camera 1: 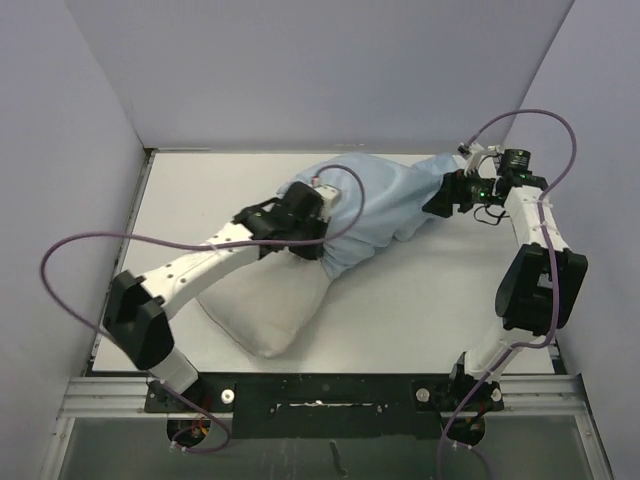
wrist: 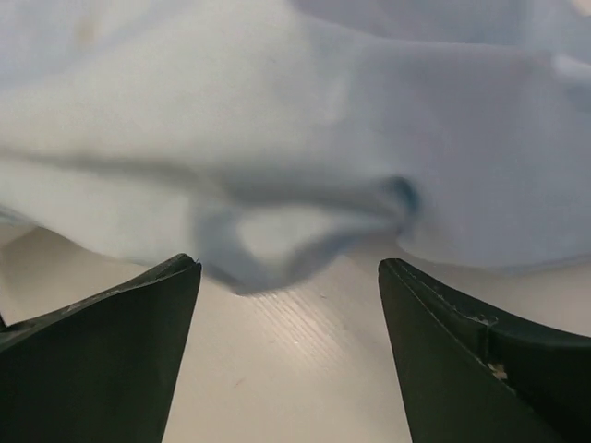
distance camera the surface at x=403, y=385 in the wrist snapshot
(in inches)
It's about 4.7 inches away.

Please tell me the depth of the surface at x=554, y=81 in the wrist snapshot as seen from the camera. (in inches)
Estimated at 9.5 inches.

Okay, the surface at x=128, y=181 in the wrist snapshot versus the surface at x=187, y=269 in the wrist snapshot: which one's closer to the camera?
Pretty sure it's the surface at x=187, y=269 in the wrist snapshot.

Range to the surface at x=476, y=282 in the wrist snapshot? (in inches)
The camera is 10.8 inches from the surface at x=476, y=282 in the wrist snapshot.

